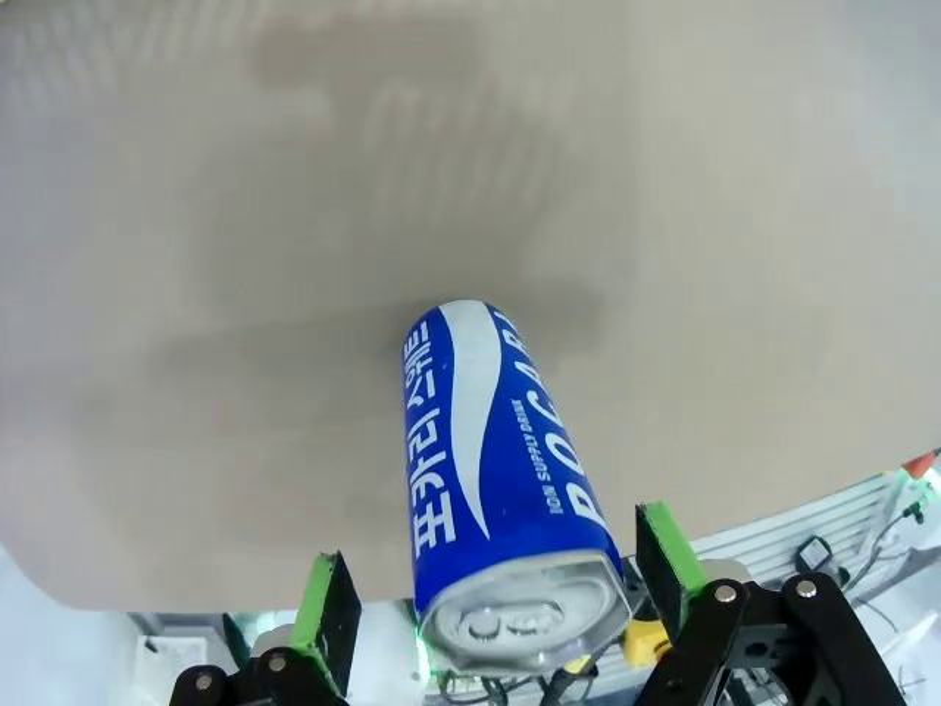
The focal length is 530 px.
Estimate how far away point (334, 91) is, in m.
0.171
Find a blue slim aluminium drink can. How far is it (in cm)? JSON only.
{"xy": [515, 552], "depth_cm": 10.7}
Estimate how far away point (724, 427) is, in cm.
27.8
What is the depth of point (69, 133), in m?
0.154
